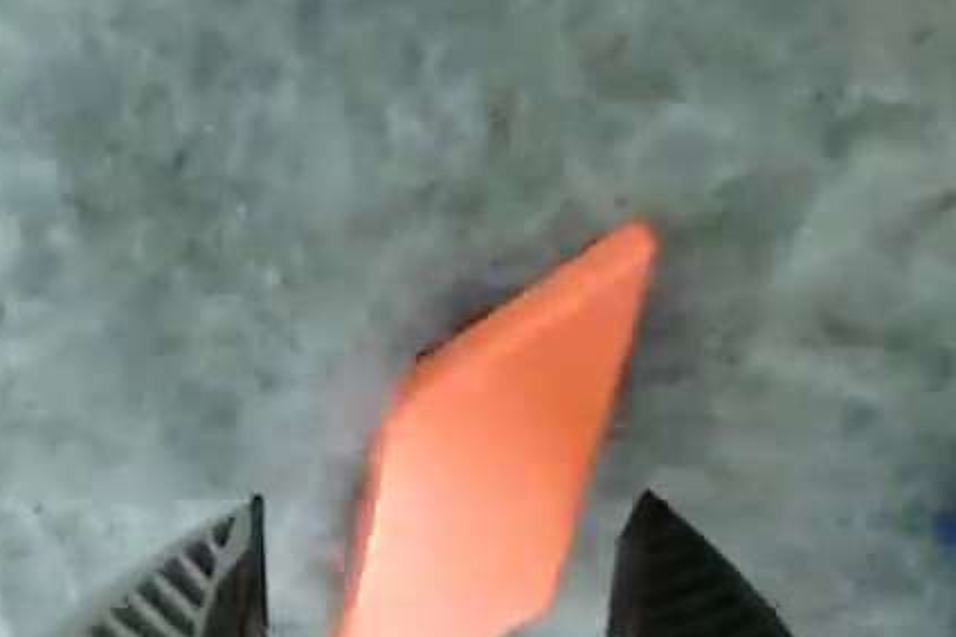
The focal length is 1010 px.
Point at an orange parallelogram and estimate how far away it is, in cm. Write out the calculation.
Pixel: (493, 458)
Endpoints: (374, 441), (584, 507)
Apparent size = √((584 − 374)² + (507 − 441)²) = 220 px
True size ≈ 2.5 cm
Distance from the camera = focal length × true size / apparent size = 1010 × 2.5 / 220 = 11.5 cm
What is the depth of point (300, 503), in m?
0.126
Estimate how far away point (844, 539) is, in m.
0.131
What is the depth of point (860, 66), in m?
0.108
